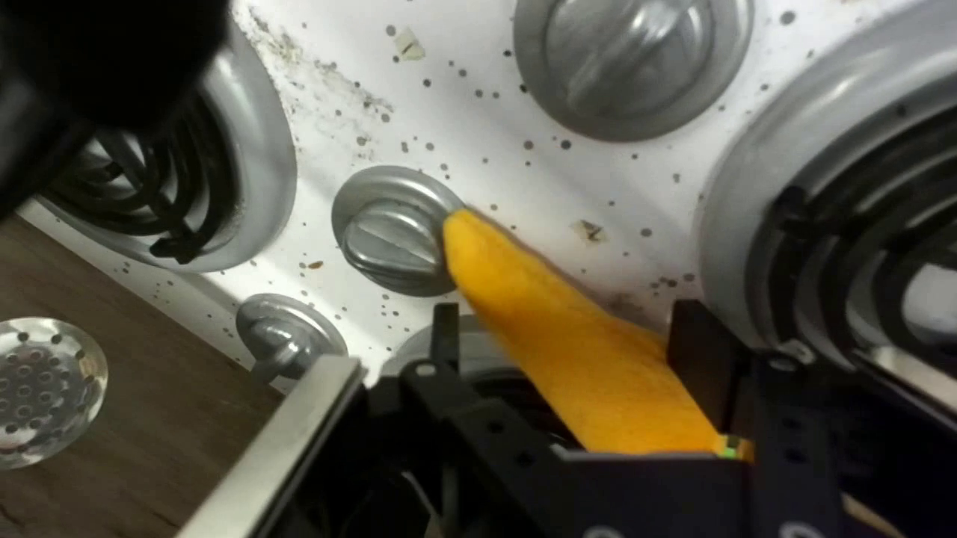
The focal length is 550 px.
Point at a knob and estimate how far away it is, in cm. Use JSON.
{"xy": [629, 62], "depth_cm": 12.8}
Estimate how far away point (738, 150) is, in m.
0.139
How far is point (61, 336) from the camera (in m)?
0.176
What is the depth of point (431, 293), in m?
0.202
